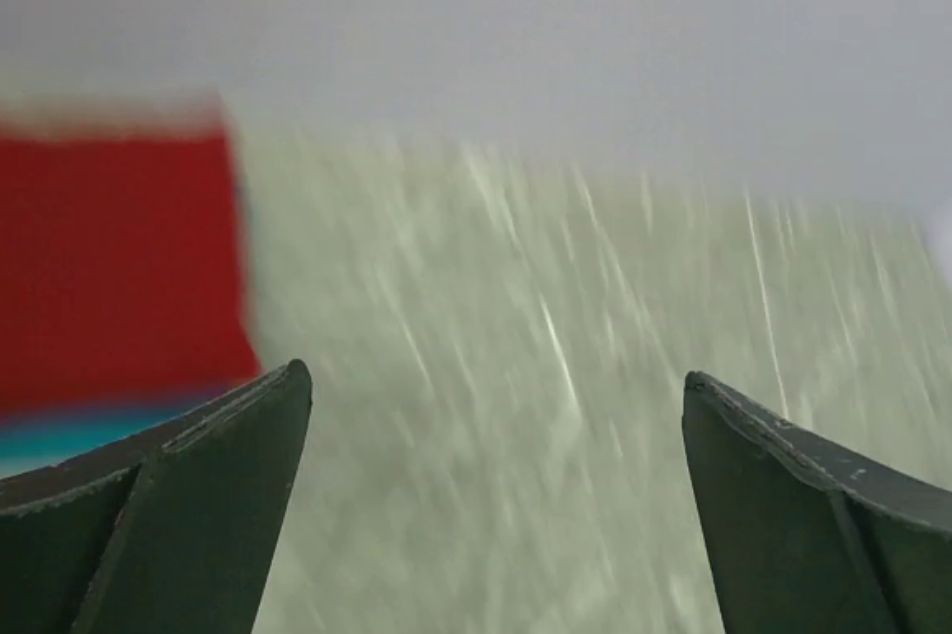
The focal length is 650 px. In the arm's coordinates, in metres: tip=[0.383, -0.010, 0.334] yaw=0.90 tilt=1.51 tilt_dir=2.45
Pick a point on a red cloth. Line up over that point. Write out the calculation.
Red cloth: at (117, 229)
Where the gripper would land: (309, 622)
Gap right in the picture ≈ -0.187 m
Gap up in the picture ≈ 0.241 m
Picture right, in the arm's axes = (cos(yaw), sin(yaw)) = (cos(0.90), sin(0.90)) = (0.622, 0.783)
Picture up, in the arm's axes = (-sin(yaw), cos(yaw)) = (-0.783, 0.622)
Move = gap right · picture right + gap up · picture up = -0.187 · (0.622, 0.783) + 0.241 · (-0.783, 0.622) = (-0.305, 0.003) m
Target = tip + move = (0.383, -0.010) + (-0.305, 0.003) = (0.078, -0.007) m
Length of the move = √((-0.305)² + 0.003²) = 0.305 m
Lined up before the move (within 0.02 m)? 0.305 ≥ 0.02, so no
